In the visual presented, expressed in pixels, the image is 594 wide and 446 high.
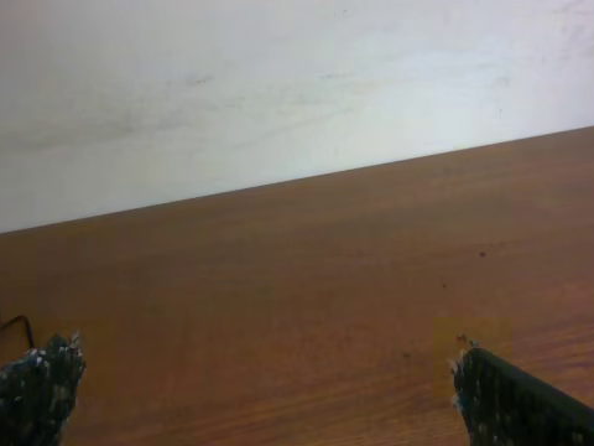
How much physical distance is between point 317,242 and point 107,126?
34.8 centimetres

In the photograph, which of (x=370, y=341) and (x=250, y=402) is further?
(x=370, y=341)

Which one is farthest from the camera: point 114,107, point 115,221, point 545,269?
point 115,221

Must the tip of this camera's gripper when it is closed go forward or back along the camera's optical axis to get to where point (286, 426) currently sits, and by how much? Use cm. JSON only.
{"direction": "forward", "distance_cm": 17.7}

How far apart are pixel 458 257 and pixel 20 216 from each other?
0.62 metres

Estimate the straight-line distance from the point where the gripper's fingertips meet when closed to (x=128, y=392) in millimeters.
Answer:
270

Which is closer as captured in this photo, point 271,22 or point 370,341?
point 370,341

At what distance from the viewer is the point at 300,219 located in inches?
20.60

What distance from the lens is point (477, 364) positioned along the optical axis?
0.303 feet

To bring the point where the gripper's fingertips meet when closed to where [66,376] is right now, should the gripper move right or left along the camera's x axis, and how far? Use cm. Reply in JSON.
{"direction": "left", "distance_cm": 4.6}

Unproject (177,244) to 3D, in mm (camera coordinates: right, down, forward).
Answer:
(-153, 28, 506)

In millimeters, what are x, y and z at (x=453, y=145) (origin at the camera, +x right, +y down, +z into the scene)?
(250, -124, 657)

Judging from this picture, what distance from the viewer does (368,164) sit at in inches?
25.56

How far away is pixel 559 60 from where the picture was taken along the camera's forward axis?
0.62m

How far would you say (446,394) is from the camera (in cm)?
28.2

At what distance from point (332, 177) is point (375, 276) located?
256mm

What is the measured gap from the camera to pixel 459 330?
1.088 feet

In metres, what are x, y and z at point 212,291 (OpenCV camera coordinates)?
(-0.088, 0.071, 0.412)

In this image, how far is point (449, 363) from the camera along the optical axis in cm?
30.4

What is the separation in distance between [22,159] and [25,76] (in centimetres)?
12.0

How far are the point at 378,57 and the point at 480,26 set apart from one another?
0.495 ft

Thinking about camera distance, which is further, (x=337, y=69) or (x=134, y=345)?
(x=337, y=69)

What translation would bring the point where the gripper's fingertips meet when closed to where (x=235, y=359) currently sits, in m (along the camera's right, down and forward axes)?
(-0.045, 0.079, 0.235)

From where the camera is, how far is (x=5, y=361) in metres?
0.35

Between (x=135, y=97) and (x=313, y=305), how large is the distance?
389mm

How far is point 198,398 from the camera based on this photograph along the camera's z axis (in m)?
0.30

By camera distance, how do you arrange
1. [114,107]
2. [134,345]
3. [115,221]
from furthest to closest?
[115,221]
[114,107]
[134,345]
